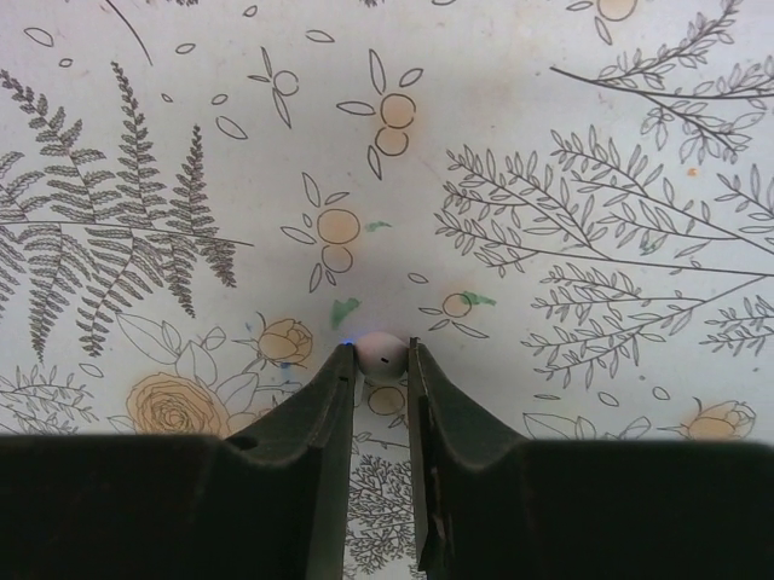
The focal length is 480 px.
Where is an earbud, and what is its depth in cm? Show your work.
Pixel: (382, 353)
Endpoints: (380, 331), (380, 380)
Size in the image = 380 − 331 = 49 px
Real size ≈ 1.7 cm
Distance = focal length × real size / size in the image = 480 × 1.7 / 49 = 16.7 cm
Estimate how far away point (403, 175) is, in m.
0.13
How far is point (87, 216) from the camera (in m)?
0.15
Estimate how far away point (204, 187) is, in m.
0.14
